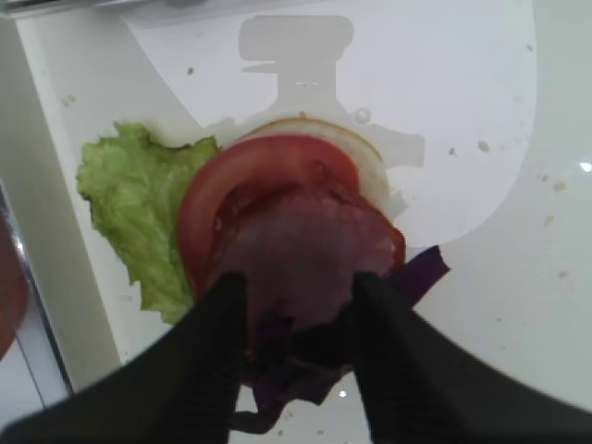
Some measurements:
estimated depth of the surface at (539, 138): 167 mm
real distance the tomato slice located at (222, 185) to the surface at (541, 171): 119 mm
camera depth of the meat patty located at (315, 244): 137 mm
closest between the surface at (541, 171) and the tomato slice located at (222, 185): the tomato slice located at (222, 185)
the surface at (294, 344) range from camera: 144 mm
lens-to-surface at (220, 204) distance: 141 mm
